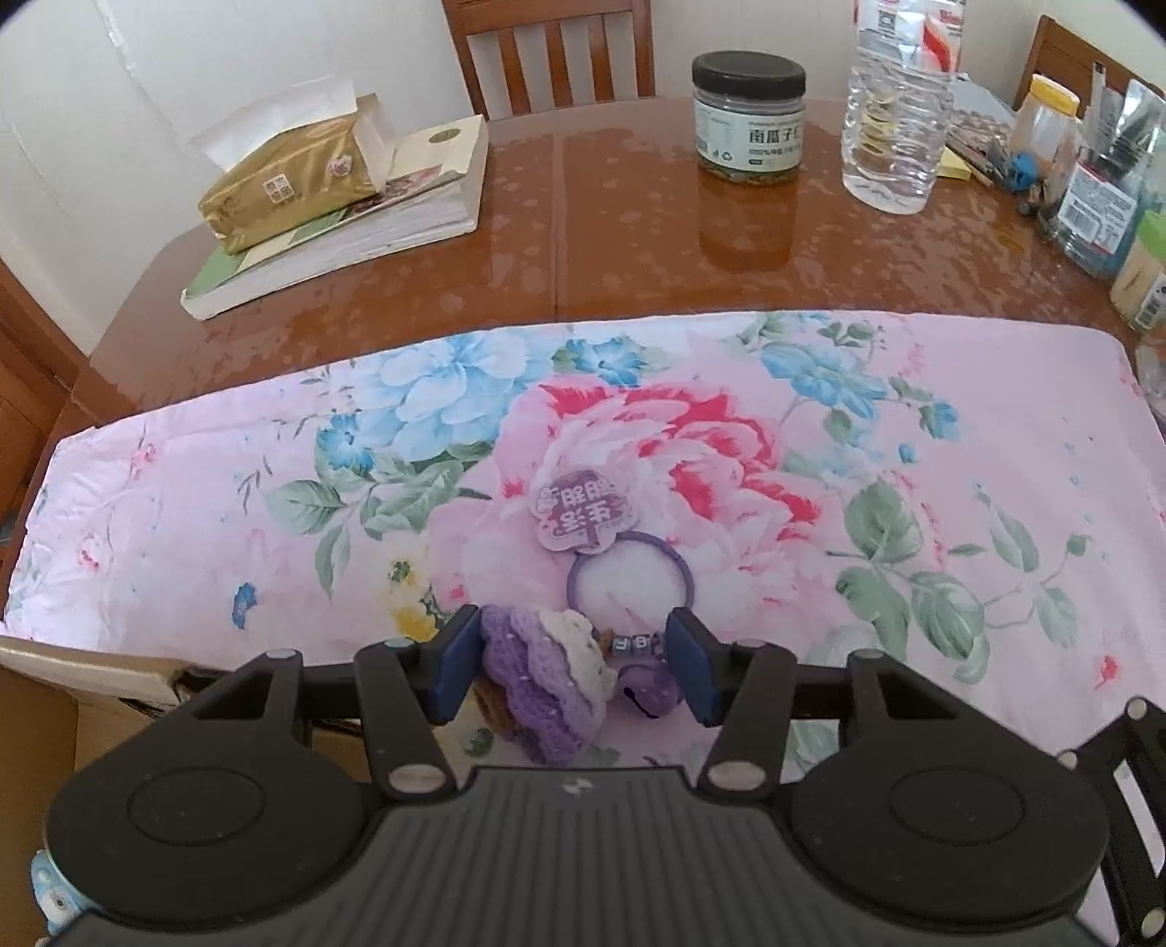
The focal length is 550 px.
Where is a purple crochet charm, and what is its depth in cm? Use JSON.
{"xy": [551, 673], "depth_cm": 13.6}
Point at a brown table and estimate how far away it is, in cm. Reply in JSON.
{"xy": [626, 241], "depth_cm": 27.8}
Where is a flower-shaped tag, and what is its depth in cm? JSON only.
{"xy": [578, 513], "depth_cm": 19.8}
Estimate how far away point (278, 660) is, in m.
0.086
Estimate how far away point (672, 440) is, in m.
0.208
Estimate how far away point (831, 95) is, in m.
0.832
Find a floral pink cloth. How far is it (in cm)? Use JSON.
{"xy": [910, 510], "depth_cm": 17.6}
